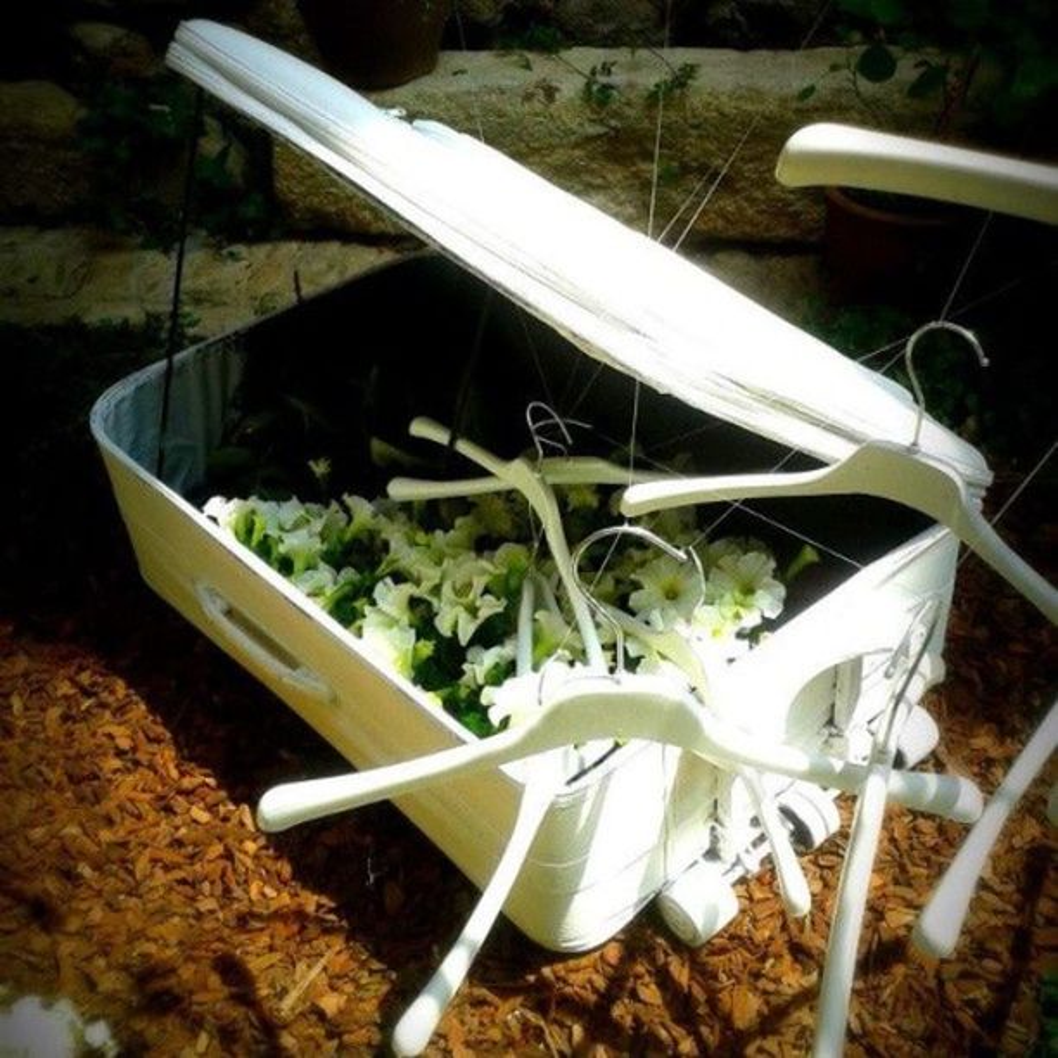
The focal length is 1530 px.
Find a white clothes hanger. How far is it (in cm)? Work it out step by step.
Pixel: (611, 720)
Edge pixels: (263, 797), (968, 782)
Apparent span = sqrt((968 - 263)**2 + (797 - 782)**2) = 705 px
True span ~ 42.2 cm
Depth = focal length * true span / apparent span = 1530 * 42.2 / 705 = 91.6 cm
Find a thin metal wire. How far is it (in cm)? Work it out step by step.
Pixel: (178, 289)
Edge pixels: (161, 479), (199, 89)
Apparent span = sqrt((199 - 161)**2 + (479 - 89)**2) = 392 px
True span ~ 29.3 cm
Depth = focal length * true span / apparent span = 1530 * 29.3 / 392 = 114.4 cm
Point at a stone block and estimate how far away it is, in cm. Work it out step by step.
Pixel: (618, 132)
Edge pixels: (280, 147), (929, 116)
Apparent span = sqrt((929 - 280)**2 + (147 - 116)**2) = 650 px
True span ~ 77.4 cm
Depth = focal length * true span / apparent span = 1530 * 77.4 / 650 = 182.2 cm
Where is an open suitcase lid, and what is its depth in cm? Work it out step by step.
Pixel: (576, 263)
Edge pixels: (175, 42), (977, 491)
Apparent span = sqrt((977 - 175)**2 + (491 - 42)**2) = 919 px
True span ~ 61.1 cm
Depth = focal length * true span / apparent span = 1530 * 61.1 / 919 = 101.7 cm
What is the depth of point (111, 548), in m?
1.46
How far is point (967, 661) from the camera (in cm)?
137.9
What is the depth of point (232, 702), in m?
1.34
